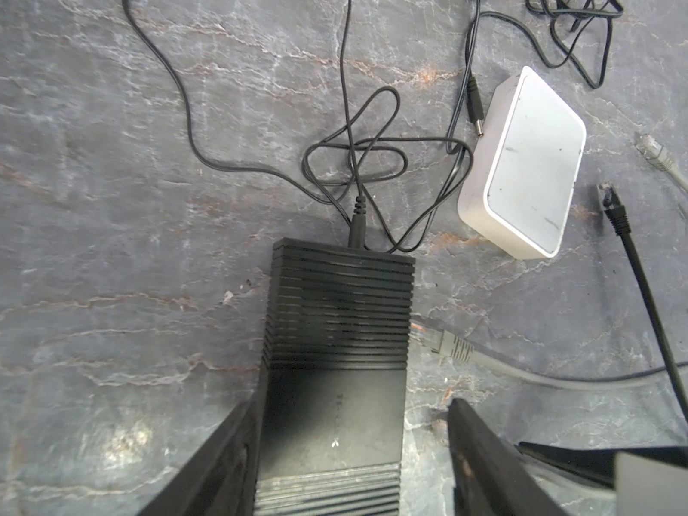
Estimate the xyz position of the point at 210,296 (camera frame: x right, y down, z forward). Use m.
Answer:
(-0.061, 0.016, 0.135)

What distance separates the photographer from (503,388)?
0.19m

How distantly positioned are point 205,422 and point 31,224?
10.2 cm

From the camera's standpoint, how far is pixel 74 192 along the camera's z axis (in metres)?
0.12

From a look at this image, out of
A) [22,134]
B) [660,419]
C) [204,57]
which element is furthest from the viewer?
[660,419]

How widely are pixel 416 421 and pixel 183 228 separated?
15.7 cm

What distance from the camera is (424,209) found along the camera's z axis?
179 millimetres

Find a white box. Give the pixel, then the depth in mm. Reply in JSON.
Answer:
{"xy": [526, 164], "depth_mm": 182}

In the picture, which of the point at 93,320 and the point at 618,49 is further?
the point at 618,49

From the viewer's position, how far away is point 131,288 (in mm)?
124

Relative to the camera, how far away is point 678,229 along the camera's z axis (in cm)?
28.8

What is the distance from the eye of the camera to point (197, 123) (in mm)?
137

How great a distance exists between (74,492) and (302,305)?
109 mm

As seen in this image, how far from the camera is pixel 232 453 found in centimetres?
7.6

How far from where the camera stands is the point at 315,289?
0.12 metres

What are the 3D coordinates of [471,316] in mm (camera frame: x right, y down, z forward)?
(82, 35, 187)

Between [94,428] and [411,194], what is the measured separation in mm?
182
